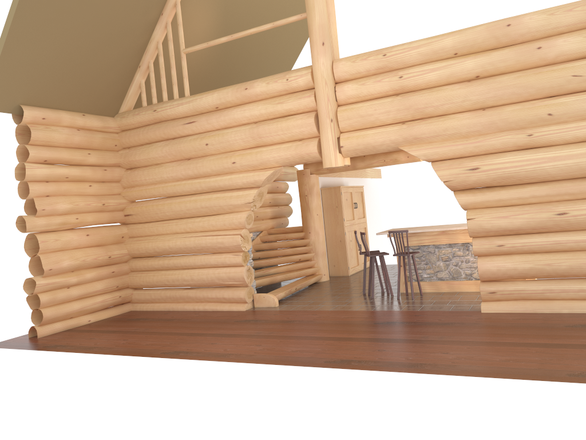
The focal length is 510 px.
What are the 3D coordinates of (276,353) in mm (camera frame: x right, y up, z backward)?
(-221, -1806, -6889)

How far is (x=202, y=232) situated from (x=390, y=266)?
630 centimetres

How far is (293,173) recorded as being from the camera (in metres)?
14.9

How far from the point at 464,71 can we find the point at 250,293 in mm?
5731

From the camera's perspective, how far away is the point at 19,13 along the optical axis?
8.50 meters

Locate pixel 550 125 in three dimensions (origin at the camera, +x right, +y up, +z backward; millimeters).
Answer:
(3832, 1408, -7544)

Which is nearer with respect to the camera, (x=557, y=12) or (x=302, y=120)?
(x=557, y=12)

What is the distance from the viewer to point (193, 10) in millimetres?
11422

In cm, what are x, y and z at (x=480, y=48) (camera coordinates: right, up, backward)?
(294, 269, -796)

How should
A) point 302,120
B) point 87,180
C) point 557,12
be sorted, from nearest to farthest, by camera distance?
point 557,12
point 302,120
point 87,180

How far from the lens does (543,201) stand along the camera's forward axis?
7.69 meters

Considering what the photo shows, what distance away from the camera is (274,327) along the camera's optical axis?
27.6 feet

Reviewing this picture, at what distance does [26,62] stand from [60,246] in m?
3.49

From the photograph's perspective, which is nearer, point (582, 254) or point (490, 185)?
point (582, 254)

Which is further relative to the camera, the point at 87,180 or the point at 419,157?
the point at 87,180

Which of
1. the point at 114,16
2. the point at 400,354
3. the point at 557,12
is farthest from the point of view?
the point at 114,16

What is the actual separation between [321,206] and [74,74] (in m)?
6.82

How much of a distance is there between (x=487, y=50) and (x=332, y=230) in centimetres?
673

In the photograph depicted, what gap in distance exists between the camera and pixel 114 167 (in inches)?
448

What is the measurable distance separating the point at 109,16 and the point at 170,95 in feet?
9.38

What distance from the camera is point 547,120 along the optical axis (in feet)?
24.7

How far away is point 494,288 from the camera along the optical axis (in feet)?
26.1

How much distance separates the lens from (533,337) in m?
6.43
